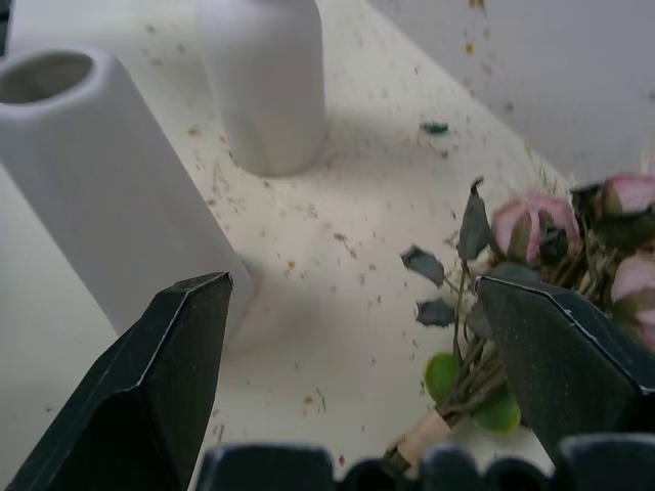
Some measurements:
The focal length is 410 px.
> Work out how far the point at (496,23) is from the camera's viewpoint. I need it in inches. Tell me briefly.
Roughly 16.6 in.
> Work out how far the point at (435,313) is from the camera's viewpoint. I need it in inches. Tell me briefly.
Roughly 7.4 in.
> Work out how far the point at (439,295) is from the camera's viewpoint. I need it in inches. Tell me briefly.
Roughly 9.2 in.
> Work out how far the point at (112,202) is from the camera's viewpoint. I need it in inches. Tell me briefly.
Roughly 5.2 in.
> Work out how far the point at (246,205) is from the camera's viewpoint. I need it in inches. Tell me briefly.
Roughly 11.0 in.
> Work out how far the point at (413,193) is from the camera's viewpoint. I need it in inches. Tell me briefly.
Roughly 11.1 in.
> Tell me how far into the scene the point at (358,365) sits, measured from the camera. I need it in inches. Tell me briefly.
8.3 in.
